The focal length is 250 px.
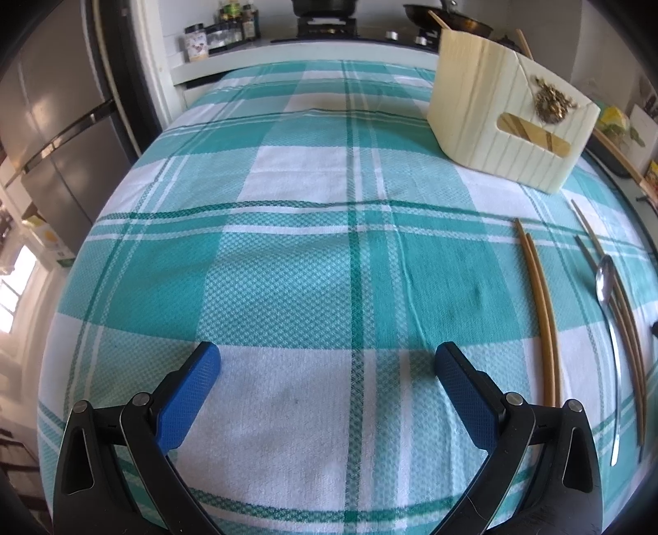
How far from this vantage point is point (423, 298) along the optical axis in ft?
0.416

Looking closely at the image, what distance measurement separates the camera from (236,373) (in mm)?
105

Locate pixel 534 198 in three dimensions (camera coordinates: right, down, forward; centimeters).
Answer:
(20.7, -7.4, 18.3)

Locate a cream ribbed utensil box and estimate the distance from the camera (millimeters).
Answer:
[506,110], 139 millimeters

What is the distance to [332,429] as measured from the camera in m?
0.093

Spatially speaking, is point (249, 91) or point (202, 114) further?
point (249, 91)

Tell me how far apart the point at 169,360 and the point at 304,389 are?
0.234 ft

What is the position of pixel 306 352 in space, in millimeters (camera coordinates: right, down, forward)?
(-9, 37, 112)

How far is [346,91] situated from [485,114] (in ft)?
0.771

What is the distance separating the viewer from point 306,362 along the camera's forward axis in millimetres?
109

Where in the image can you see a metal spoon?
(607, 283)

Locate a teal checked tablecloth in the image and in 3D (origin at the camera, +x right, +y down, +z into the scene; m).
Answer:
[287,268], at (-0.021, -0.002, 0.137)

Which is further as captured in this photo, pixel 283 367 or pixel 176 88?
pixel 176 88

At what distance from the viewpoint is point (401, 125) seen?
24.1 cm

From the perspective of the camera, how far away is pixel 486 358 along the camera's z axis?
0.107m

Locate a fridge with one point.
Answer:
[49,123]

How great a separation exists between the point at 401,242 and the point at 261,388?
0.111 m

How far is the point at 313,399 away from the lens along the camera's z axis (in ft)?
0.328

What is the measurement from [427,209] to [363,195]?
0.152 feet

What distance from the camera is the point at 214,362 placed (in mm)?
101

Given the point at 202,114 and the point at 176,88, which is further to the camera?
the point at 176,88
